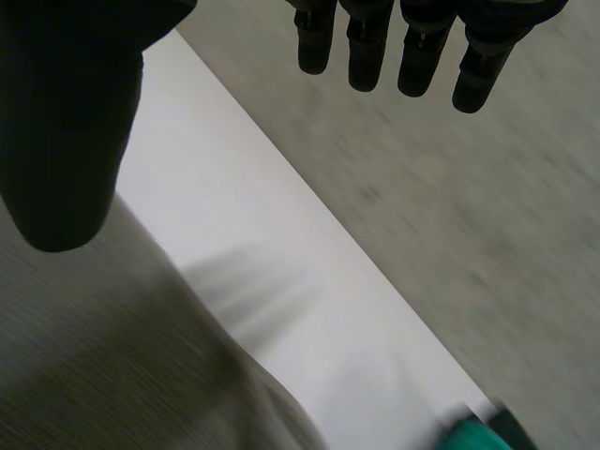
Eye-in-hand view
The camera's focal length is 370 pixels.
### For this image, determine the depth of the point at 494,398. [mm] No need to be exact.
564 mm.

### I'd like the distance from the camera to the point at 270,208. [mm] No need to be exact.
489 mm.

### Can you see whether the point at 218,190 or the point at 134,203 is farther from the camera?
The point at 218,190.

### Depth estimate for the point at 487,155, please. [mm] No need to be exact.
518 mm.

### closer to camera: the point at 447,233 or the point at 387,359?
The point at 387,359.

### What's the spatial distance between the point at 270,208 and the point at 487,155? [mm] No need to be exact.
315 mm.

